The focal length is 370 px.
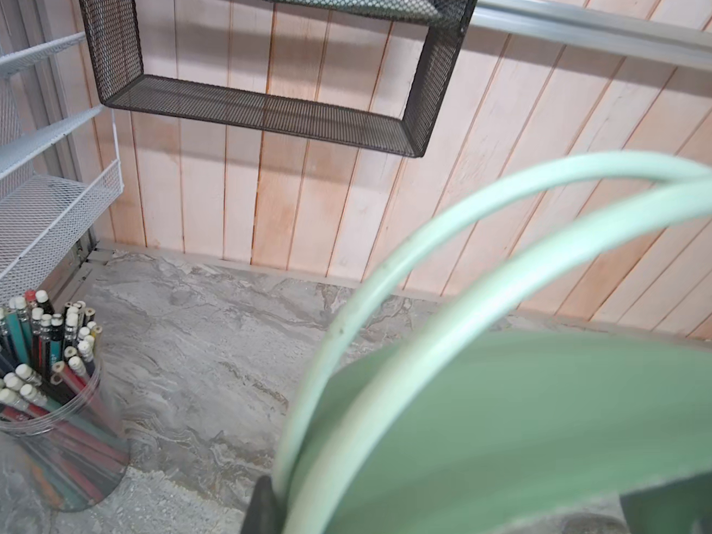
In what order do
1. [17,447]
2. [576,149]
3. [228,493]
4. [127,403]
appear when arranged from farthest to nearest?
[576,149] > [127,403] > [228,493] > [17,447]

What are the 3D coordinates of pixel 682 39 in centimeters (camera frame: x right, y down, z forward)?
(33.2, -22.0, 47.2)

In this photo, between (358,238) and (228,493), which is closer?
(228,493)

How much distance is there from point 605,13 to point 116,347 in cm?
65.6

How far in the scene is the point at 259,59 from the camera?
465mm

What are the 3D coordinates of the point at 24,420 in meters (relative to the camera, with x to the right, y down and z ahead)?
(-0.218, 0.095, 0.200)

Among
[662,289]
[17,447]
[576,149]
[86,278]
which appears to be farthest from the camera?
[662,289]

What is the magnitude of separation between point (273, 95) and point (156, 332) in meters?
0.323

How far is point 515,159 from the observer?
58.2 cm

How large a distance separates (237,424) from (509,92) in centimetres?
51.7

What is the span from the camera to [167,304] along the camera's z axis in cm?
48.8

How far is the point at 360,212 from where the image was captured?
0.602 m

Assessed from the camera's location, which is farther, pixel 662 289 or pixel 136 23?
pixel 662 289

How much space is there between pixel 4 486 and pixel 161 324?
226mm

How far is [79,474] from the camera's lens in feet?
0.873

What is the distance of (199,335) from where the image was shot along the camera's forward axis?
466mm

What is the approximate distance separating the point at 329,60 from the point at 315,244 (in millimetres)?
259

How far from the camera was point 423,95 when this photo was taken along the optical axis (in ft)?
1.337

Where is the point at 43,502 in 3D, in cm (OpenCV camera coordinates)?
(-28.8, 20.4, 28.0)

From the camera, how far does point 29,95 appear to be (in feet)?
1.279

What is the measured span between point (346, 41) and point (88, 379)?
44.9cm

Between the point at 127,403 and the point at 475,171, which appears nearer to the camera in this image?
the point at 127,403

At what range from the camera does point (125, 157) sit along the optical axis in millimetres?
508
